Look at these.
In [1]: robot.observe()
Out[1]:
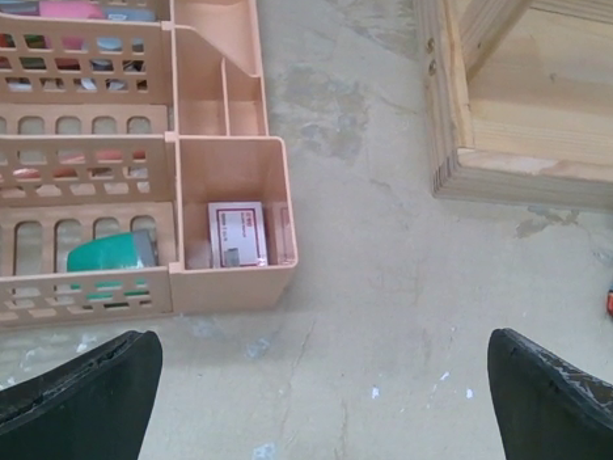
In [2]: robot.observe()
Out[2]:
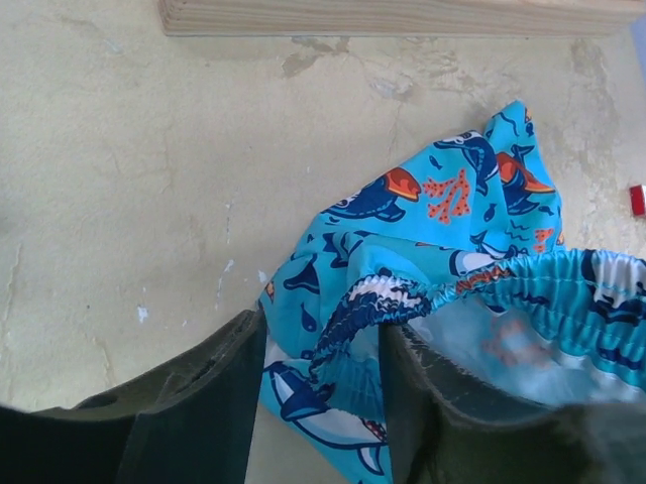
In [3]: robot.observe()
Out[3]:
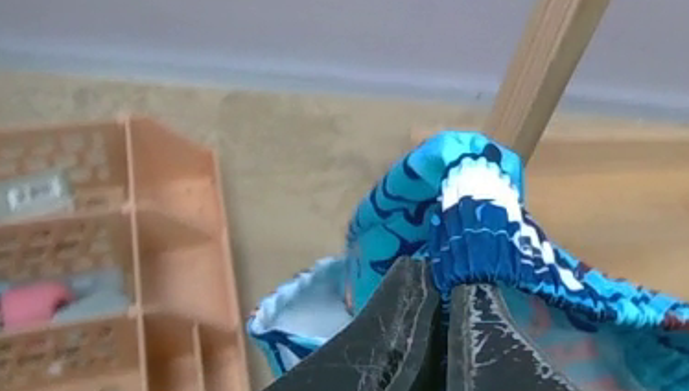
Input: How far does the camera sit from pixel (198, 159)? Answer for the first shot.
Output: approx. 35.5cm
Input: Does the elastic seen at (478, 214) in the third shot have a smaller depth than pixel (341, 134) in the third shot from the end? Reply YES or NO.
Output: YES
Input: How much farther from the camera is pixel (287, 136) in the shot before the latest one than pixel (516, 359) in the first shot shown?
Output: 17.4cm
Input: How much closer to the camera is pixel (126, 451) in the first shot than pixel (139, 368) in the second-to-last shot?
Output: 10.2cm
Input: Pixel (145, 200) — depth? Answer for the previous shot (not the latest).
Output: approx. 24.5cm
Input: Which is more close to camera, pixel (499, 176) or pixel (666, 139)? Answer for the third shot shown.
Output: pixel (499, 176)
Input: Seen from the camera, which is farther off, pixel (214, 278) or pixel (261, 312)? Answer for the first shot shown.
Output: pixel (261, 312)
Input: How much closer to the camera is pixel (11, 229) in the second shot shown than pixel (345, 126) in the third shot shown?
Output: 54.3cm
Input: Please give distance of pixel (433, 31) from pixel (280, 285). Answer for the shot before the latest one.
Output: approx. 27.2cm
